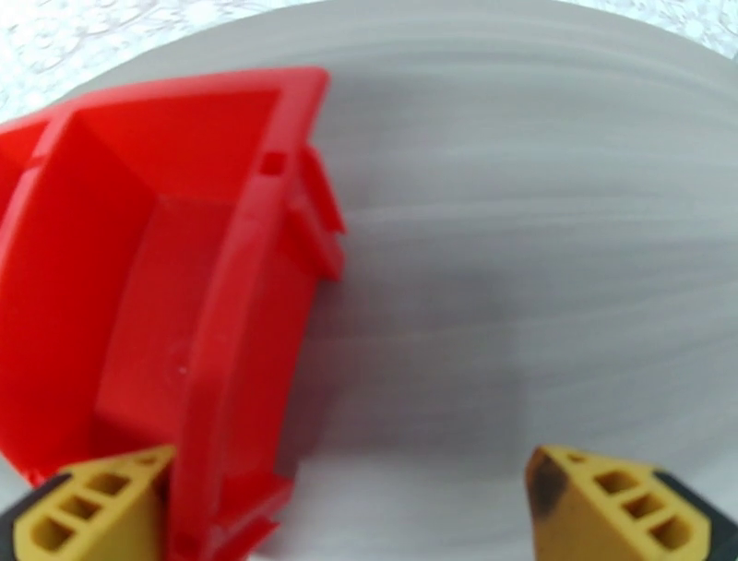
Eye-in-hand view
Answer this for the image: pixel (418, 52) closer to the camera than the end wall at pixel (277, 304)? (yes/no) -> No.
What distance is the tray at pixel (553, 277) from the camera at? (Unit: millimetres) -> 146 mm.
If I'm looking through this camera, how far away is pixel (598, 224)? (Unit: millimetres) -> 151 mm.
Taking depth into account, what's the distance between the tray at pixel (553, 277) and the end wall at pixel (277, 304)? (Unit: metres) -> 0.110 m.
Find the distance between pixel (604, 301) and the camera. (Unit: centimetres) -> 14.0 cm.
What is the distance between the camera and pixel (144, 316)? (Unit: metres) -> 0.157 m.
